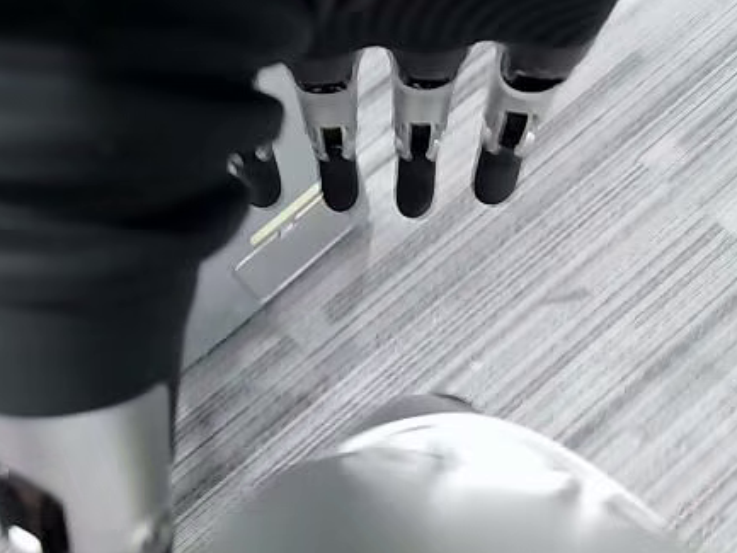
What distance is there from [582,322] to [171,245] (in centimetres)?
52.5

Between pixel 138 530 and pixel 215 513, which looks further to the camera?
pixel 215 513

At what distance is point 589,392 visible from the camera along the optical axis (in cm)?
50.0

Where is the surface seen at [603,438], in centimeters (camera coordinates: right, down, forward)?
(21.6, 14.9, 48.2)

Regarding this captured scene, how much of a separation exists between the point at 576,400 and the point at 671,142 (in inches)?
12.03

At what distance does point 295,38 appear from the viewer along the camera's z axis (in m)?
0.064

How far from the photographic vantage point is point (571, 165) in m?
0.598

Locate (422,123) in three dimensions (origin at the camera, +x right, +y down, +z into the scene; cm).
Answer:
(1.5, -4.1, 15.0)

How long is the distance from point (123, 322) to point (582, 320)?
1.730 ft

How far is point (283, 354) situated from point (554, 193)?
336 mm

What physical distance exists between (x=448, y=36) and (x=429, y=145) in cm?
7.4

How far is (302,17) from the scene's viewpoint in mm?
63

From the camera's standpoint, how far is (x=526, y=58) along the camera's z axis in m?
0.098

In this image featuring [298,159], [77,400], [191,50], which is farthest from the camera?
[298,159]

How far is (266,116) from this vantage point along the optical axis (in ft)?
0.218

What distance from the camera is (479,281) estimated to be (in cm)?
55.7

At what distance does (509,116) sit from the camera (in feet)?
0.434

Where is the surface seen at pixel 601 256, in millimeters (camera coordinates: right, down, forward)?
(237, -20, 553)

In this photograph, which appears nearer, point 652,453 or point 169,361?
point 169,361

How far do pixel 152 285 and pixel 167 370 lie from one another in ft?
0.095

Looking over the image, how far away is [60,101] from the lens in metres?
0.045

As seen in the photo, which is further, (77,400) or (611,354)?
(611,354)

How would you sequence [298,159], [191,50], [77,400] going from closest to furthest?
[191,50]
[77,400]
[298,159]
